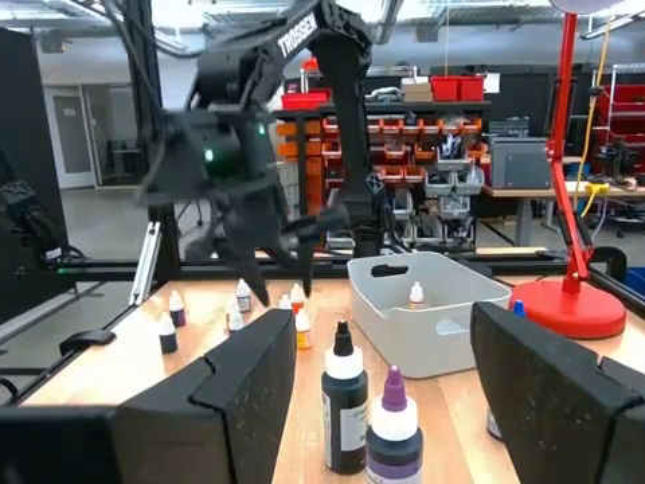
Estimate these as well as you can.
Depth reading at pixel (73,43) (cm)?
=> 490 cm
Between pixel (77,313) and pixel (112,100), what's closest to the camera?
=> pixel (77,313)
Pixel (504,100) is it farther from camera than pixel (441,110)?
=> yes
Depth check: which is nearer the camera, pixel (518,406) or pixel (7,70)?
=> pixel (518,406)
How distant is pixel (441,110) from pixel (518,406) (cm)?
=> 241 cm
